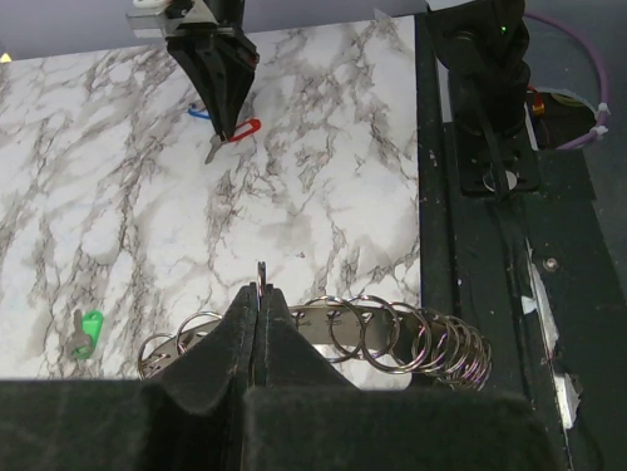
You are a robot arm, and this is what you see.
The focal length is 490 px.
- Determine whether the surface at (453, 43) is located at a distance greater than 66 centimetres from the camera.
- Nope
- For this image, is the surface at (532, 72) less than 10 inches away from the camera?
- Nope
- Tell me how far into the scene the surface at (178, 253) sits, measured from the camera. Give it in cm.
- 48.8 centimetres
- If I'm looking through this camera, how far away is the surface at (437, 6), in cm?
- 42.2 centimetres
